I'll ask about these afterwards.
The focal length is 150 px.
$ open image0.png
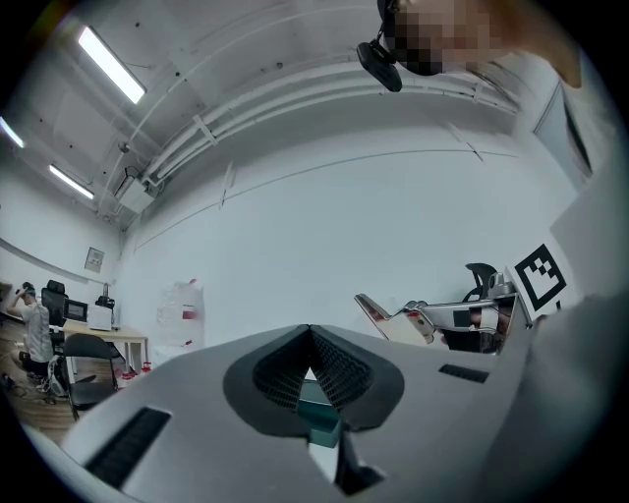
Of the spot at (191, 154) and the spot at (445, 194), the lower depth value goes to the spot at (445, 194).
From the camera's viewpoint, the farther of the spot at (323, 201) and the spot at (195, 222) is the spot at (195, 222).
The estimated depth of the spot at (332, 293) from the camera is 0.8 meters.
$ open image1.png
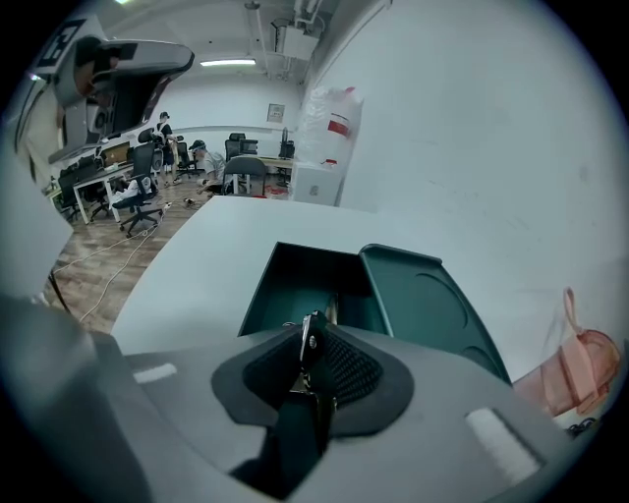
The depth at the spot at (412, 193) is 0.4 meters.
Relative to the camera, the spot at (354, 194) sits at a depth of 0.8 meters.
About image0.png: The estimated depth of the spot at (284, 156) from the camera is 1.4 meters.
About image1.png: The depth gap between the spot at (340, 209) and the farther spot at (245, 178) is 2.1 meters.
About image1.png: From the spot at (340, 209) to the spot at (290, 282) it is 0.4 meters.
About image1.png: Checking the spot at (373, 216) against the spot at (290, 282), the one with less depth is the spot at (290, 282).
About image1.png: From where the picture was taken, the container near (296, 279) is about 0.2 meters away.
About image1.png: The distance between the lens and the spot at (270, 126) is 4.0 meters.
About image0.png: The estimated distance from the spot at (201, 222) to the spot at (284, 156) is 1.1 meters.
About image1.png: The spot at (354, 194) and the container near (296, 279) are 0.7 meters apart.
